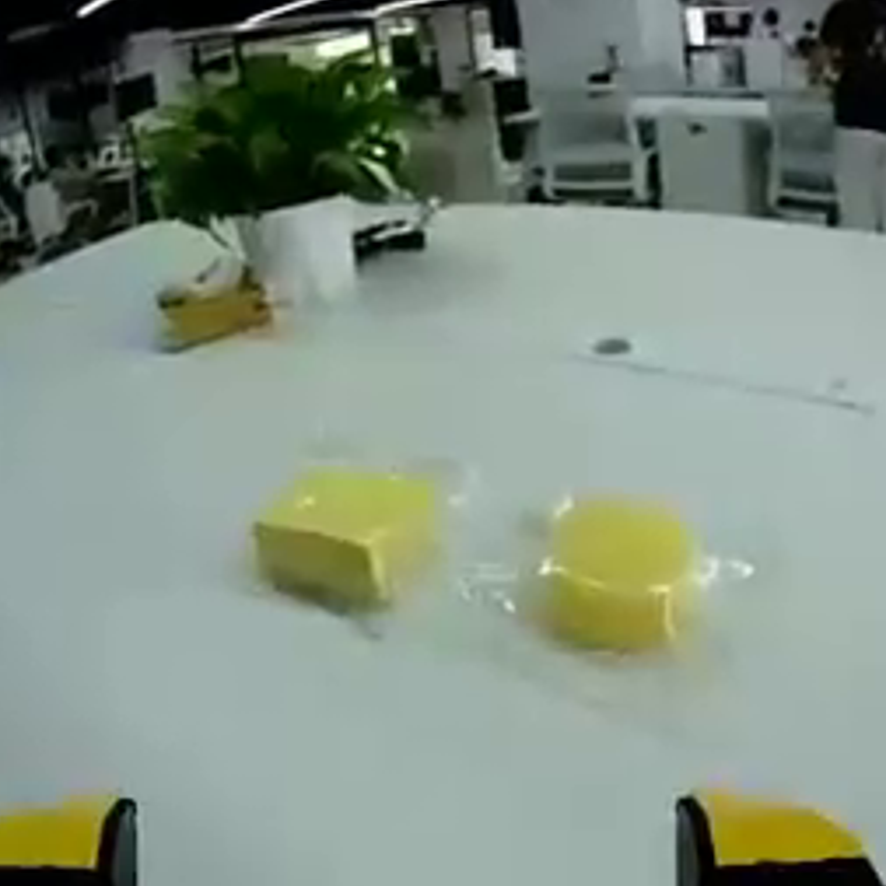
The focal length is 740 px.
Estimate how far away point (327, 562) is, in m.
0.406
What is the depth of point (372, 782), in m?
0.301
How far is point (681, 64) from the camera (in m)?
4.778
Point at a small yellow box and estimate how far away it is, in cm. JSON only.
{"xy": [341, 537], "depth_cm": 39.5}
